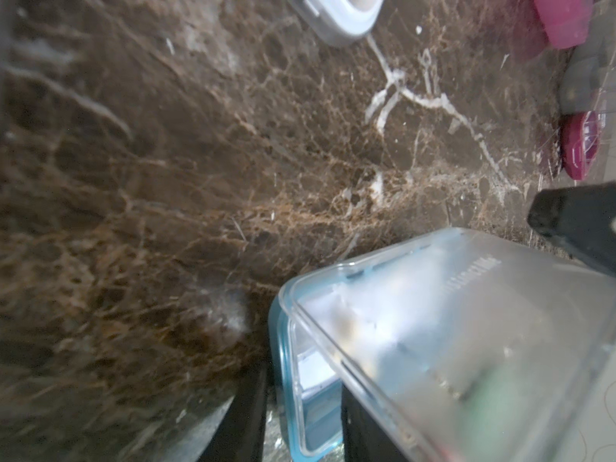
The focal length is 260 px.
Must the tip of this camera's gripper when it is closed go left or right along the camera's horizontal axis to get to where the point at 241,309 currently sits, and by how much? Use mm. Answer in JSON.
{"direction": "left", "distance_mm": 22}

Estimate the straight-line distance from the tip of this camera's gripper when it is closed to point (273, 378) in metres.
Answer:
0.015

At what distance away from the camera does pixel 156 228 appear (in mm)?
75

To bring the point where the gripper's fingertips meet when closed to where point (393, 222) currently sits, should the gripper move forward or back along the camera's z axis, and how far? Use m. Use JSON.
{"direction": "forward", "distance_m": 0.041}

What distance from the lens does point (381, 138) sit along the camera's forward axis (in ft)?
0.406

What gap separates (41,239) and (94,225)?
0.035 ft

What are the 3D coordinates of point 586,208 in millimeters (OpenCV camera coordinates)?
(101, -8, 96)

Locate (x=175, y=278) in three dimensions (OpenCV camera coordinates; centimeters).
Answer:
(-4.1, 1.4, 7.9)

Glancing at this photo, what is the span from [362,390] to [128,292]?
6.8 centimetres

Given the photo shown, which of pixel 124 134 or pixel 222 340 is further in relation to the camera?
pixel 222 340

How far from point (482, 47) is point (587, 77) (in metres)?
0.155

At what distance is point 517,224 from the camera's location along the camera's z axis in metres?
0.236

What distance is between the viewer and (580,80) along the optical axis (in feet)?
0.788

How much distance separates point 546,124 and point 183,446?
35.2cm

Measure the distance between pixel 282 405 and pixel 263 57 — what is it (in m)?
0.115

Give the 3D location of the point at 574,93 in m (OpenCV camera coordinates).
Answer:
(0.249, -0.120, 0.247)

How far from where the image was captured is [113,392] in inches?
2.89

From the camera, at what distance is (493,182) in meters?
0.198

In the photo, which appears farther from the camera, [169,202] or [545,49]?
[545,49]

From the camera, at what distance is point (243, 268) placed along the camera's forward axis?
3.61 inches

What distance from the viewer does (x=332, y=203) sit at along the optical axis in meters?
0.111

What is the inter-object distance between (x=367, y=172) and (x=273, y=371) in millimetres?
89

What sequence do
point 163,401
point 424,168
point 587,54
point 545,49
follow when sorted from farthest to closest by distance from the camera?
point 587,54, point 545,49, point 424,168, point 163,401

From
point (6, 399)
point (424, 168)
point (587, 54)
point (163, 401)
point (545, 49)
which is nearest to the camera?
point (6, 399)

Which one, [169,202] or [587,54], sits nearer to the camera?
[169,202]

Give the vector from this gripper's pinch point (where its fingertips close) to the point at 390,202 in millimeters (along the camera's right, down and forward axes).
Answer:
(44, -64, 38)

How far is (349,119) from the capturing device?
11.1 centimetres
